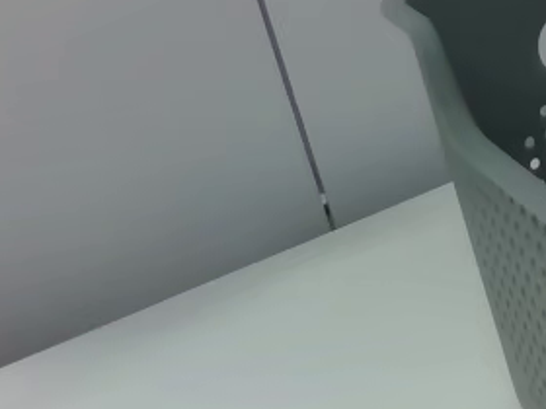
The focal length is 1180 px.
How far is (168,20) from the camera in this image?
77.5cm

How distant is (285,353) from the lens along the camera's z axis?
634mm

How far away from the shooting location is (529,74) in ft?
1.686

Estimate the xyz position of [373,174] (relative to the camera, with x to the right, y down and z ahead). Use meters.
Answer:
(0.071, -0.021, 0.832)

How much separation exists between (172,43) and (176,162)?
80mm

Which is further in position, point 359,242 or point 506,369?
point 359,242

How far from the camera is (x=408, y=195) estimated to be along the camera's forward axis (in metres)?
0.839

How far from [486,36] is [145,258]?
388 mm

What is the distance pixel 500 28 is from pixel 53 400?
1.099 ft

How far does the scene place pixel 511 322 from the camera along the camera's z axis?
0.456 metres

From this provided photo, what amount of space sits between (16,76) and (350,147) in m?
0.227

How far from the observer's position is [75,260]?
82.2 cm

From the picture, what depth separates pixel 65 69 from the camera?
77.6 cm

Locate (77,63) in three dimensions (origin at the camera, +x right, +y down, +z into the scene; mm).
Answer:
(-126, -90, 776)

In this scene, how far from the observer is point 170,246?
82.9cm

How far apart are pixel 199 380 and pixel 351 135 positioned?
250 millimetres

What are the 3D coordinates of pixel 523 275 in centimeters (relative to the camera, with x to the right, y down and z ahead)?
(8.6, 2.4, 40.5)

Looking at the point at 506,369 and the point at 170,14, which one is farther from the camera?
the point at 170,14

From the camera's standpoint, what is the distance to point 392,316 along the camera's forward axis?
0.630 metres

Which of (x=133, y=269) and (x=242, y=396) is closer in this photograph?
(x=242, y=396)

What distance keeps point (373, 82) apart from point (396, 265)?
172mm
